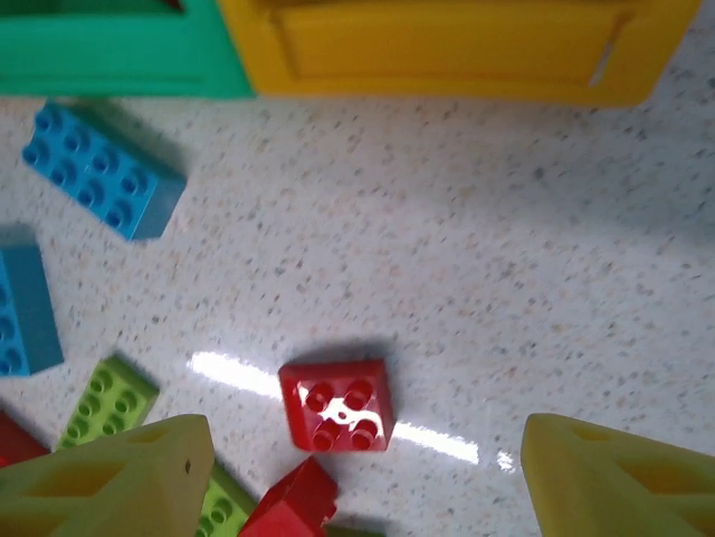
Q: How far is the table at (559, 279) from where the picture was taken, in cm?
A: Estimated at 16 centimeters.
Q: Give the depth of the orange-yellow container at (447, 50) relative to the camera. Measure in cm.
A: About 13 centimeters.
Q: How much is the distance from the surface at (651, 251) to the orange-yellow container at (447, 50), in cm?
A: About 10 centimeters.
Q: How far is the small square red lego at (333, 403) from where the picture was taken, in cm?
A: The small square red lego at (333, 403) sits about 18 centimeters away.
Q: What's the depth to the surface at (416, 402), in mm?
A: The depth is 184 millimeters.
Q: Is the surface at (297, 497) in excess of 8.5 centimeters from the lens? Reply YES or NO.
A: YES
